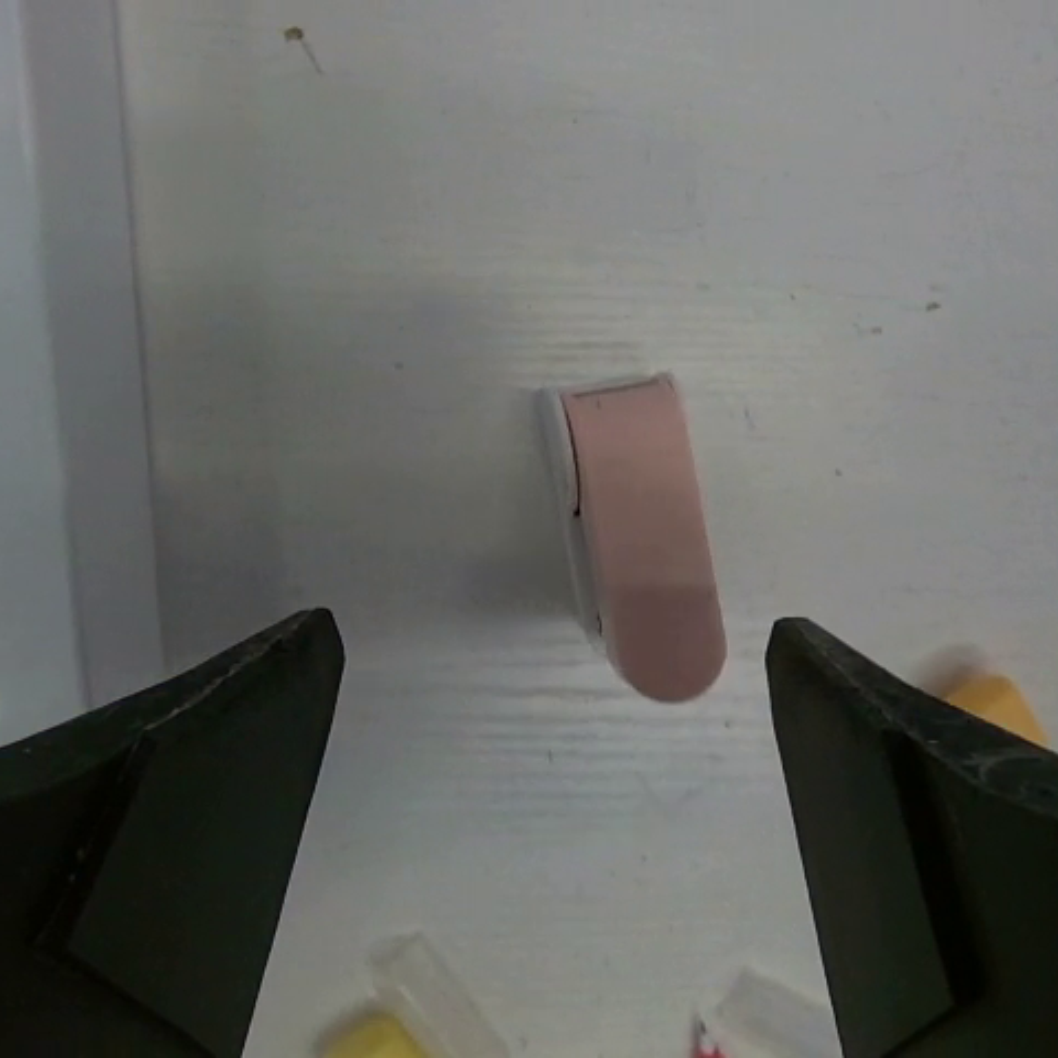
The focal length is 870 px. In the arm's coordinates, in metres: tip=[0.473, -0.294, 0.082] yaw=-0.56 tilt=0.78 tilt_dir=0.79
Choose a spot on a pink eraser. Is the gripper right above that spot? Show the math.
Pink eraser: pixel (642, 549)
Where the gripper would land: (512, 581)
Error right in the picture ≈ 0.021 m
Error up in the picture ≈ 0.012 m
Picture right, in the arm's axes = (cos(yaw), sin(yaw)) = (cos(-0.56), sin(-0.56)) = (0.847, -0.531)
Picture up, in the arm's axes = (-sin(yaw), cos(yaw)) = (0.531, 0.847)
Move = error right * picture right + error up * picture up = 0.021 * (0.847, -0.531) + 0.012 * (0.531, 0.847) = (0.024, -0.001) m
New position = tip + move = (0.473, -0.294) + (0.024, -0.001) = (0.497, -0.295) m
Length of the move = sqrt(0.024^2 + (-0.001)^2) = 0.024 m
Lined up (within 0.02 m)? 0.024 >= 0.02, so no
